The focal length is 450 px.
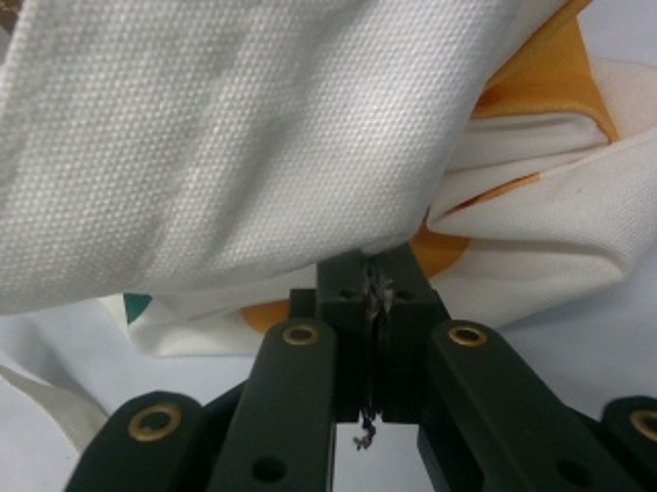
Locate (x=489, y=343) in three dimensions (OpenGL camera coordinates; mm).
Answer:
(25, -15, -71)

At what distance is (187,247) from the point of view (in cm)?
9.2

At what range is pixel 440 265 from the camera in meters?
0.154

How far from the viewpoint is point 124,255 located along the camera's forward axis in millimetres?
84

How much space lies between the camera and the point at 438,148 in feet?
0.275

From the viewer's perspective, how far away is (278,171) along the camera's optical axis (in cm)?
9.7

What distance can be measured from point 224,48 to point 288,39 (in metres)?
0.022

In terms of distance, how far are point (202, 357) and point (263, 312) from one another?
0.161ft

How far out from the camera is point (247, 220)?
0.338 ft

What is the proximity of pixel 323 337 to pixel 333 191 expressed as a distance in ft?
0.093

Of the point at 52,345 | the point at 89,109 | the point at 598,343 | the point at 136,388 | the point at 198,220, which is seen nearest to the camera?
the point at 89,109

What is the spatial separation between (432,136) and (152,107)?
48mm

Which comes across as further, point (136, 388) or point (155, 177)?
point (136, 388)

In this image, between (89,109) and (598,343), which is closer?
(89,109)

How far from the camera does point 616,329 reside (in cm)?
14.3

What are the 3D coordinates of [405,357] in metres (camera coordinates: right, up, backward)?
(0.014, -0.020, -0.080)

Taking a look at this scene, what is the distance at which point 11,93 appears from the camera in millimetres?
61

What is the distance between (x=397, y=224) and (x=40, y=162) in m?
0.064

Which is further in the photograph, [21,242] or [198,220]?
[198,220]

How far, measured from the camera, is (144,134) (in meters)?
0.069

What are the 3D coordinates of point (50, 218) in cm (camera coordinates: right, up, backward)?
(-4.5, 0.4, -7.0)

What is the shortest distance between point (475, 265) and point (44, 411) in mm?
183

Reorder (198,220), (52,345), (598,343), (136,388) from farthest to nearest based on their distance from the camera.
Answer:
(52,345)
(136,388)
(598,343)
(198,220)
